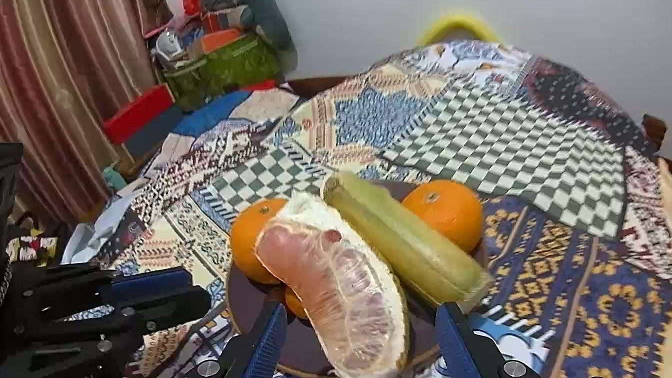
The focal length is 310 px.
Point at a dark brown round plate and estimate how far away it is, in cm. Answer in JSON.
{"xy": [302, 356], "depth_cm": 17.2}
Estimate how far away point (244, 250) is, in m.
0.20
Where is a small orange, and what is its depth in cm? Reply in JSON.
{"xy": [447, 205], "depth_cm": 19.1}
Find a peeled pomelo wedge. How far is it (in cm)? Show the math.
Location: (349, 293)
Opposite edges: (307, 313), (383, 261)
Size in the image = sqrt((383 - 307)^2 + (313 - 261)^2) = 92 px
True size ≈ 4.8 cm
Distance from the camera = focal length * true size / size in the image = 310 * 4.8 / 92 = 16.2 cm
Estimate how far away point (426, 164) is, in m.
0.31
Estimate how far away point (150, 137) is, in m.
0.88
